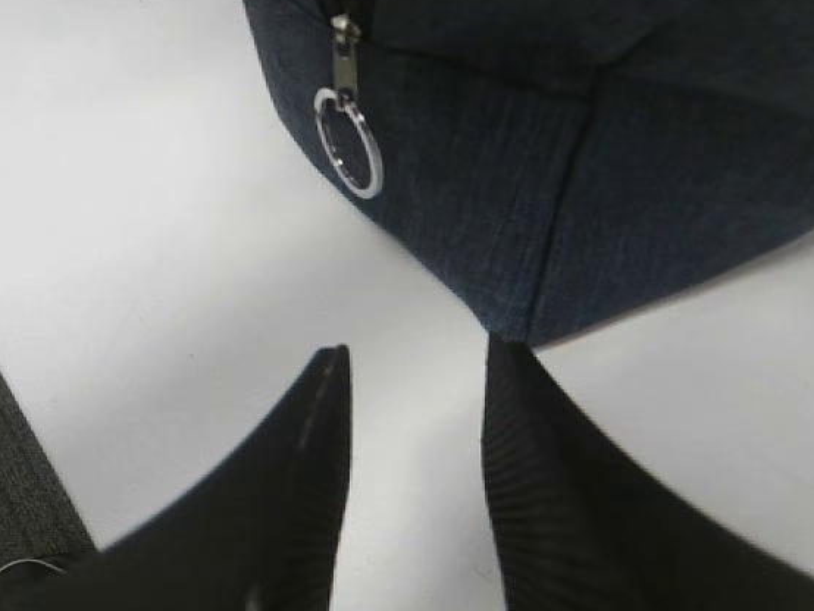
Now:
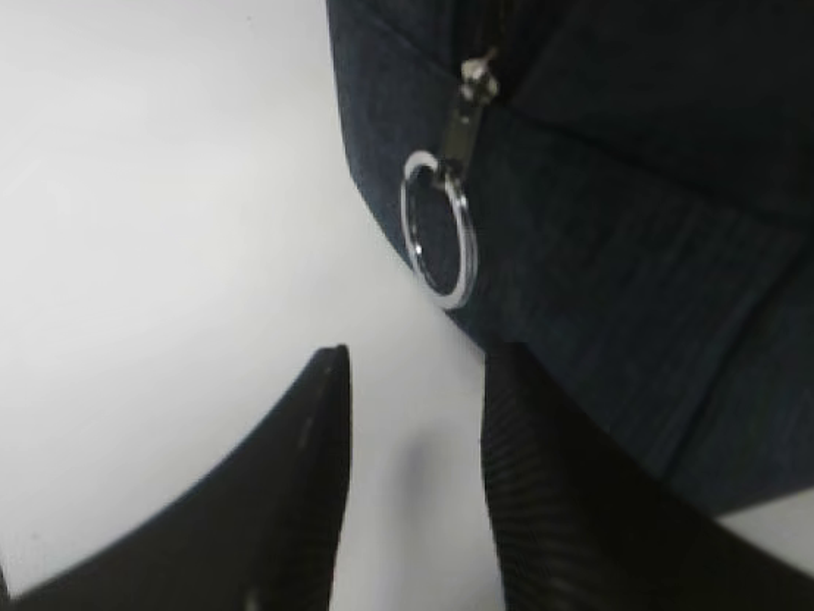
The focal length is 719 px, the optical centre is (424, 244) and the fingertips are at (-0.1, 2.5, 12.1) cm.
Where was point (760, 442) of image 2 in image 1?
[597, 267]
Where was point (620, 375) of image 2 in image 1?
[487, 225]
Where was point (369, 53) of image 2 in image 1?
[270, 15]
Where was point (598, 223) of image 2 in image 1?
[451, 115]
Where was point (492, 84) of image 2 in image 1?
[356, 29]
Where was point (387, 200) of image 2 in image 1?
[306, 128]
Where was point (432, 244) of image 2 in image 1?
[348, 155]
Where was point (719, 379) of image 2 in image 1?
[555, 219]
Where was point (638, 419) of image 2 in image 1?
[505, 257]
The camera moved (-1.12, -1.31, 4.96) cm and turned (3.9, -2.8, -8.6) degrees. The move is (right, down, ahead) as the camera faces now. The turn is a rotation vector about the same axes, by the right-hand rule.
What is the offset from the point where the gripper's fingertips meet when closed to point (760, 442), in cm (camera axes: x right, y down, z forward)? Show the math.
Same point in image 1: (597, 267)
Lens distortion: small
Without the rotation = (597, 267) rotated by (-3.9, 2.8, 8.6) degrees = (626, 345)
Parallax in x = 626 - 760 = -134 px
Pixels from centre = 626 - 424 = 202 px
Depth = (focal length * move right - pixels from centre * move ahead) / parallax = (719 * (-1.12) - 202 * 4.96) / (-134) = (-805.28 - 1001.92) / (-134) = -1807.2 / (-134) = 13.5 cm
Right of the camera = (x - centre x) * depth / focal length = (760 - 424) * 13.5 / 719 = 6.3 cm
Down from the camera = (y - centre y) * depth / focal length = (442 - 244) * 13.5 / 719 = 3.7 cm
Offset = (right, down, depth) - fingertips = (6.3, 3.7, 13.5) - (-0.1, 2.5, 12.1) = (6.4, 1.2, 1.4) cm
Between the fingers? no
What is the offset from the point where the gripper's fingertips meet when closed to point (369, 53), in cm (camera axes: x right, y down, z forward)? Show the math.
Same point in image 1: (270, 15)
Lens distortion: small
Without the rotation = (270, 15) rotated by (-3.9, 2.8, 8.6) degrees = (340, 52)
Parallax in x = 340 - 369 = -29 px
Pixels from centre = 340 - 424 = -84 px
Depth = (focal length * move right - pixels from centre * move ahead) / parallax = (719 * (-1.12) - (-84) * 4.96) / (-29) = (-805.28 - (-416.64)) / (-29) = -388.64 / (-29) = 13.4 cm
Right of the camera = (x - centre x) * depth / focal length = (369 - 424) * 13.4 / 719 = -1.0 cm
Down from the camera = (y - centre y) * depth / focal length = (53 - 244) * 13.4 / 719 = -3.6 cm
Offset = (right, down, depth) - fingertips = (-1.0, -3.6, 13.4) - (-0.1, 2.5, 12.1) = (-0.9, -6.1, 1.3) cm
Between the fingers? no
